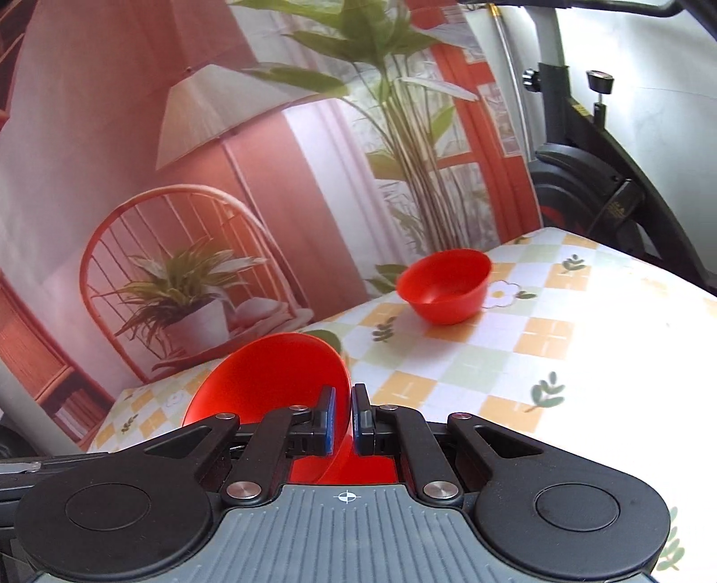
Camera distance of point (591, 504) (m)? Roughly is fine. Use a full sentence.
The camera sees point (591, 504) at a depth of 0.04 m.
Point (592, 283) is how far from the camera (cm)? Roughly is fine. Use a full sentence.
Looking through the camera, point (592, 283) is about 31 cm away.
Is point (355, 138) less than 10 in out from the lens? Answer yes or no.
No.
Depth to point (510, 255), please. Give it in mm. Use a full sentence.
The range from the camera to point (510, 255) is 443 mm.
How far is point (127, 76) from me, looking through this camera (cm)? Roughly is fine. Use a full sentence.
In this image, the depth of point (127, 76) is roughly 36 cm.
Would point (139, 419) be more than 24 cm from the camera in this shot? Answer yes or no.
Yes.
